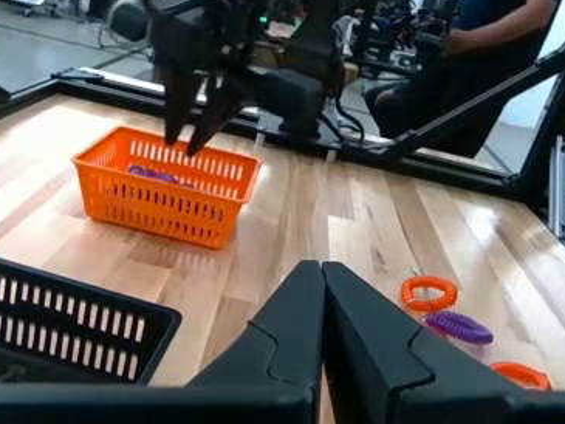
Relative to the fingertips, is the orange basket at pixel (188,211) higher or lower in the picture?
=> In the picture, the orange basket at pixel (188,211) appears higher than the fingertips.
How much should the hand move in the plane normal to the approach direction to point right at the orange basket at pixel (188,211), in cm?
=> It's 9.2 centimeters left and 9.9 centimeters down in the gripper's frame.
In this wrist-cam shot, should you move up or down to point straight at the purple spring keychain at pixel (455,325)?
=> That's a move down.
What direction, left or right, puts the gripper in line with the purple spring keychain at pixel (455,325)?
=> I'm going with right.
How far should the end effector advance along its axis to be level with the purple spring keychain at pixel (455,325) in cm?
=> That'd be 24.4 centimeters.
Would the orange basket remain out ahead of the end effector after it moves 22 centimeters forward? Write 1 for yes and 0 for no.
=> 1
